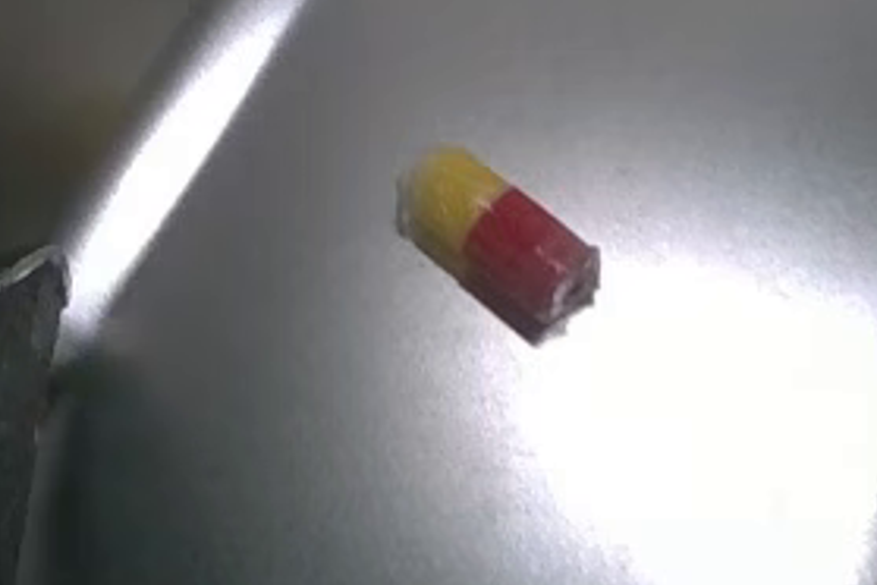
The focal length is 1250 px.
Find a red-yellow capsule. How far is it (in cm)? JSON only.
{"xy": [463, 215], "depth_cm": 10.4}
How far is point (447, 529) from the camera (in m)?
0.10
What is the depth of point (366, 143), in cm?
11.5
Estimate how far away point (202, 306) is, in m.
0.11
